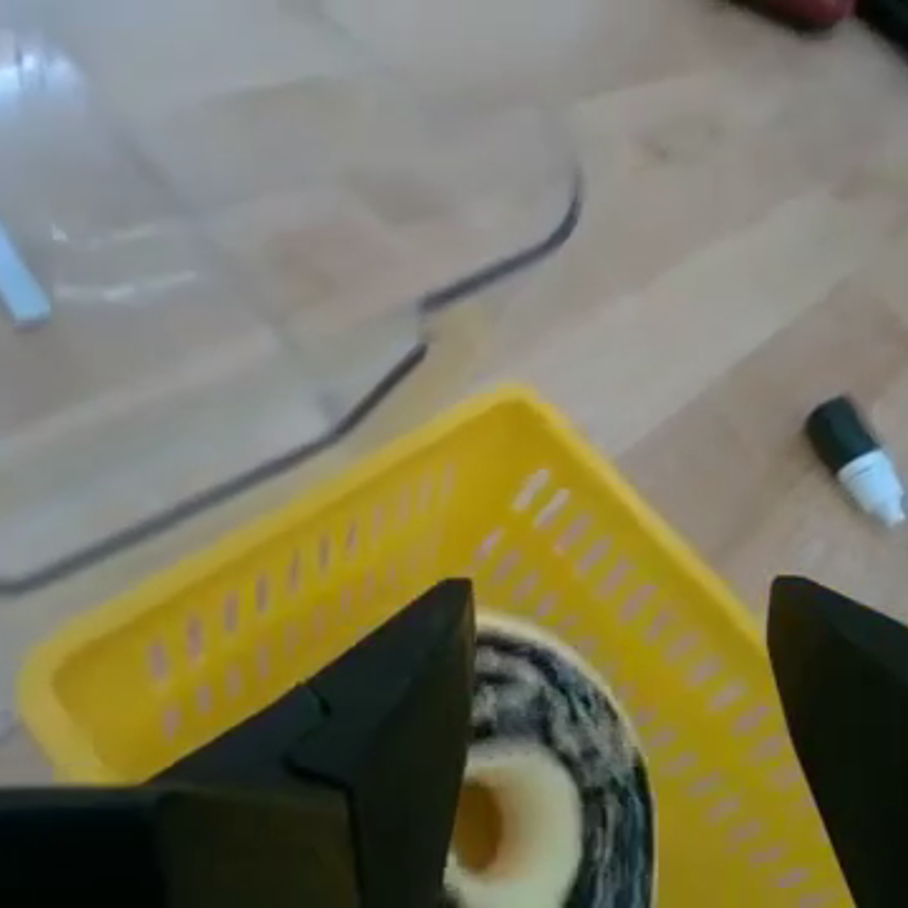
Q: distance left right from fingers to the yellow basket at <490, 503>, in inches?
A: 0.9 inches to the left
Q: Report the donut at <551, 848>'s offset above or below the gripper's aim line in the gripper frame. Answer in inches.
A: 2.3 inches down
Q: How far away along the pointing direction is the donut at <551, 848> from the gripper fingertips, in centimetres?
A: 1.7 centimetres
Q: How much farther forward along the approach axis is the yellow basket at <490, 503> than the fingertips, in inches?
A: 3.1 inches
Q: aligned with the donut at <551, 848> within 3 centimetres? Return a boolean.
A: false
